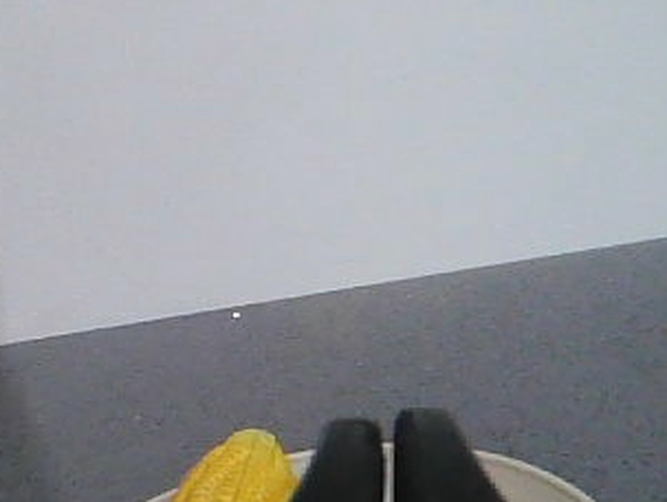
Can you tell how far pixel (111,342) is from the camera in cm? 65.6
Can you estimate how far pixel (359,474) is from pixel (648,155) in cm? 59.5
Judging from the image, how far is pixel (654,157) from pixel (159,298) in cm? 32.1
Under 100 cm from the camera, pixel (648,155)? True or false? true
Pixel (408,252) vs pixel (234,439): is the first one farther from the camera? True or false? true
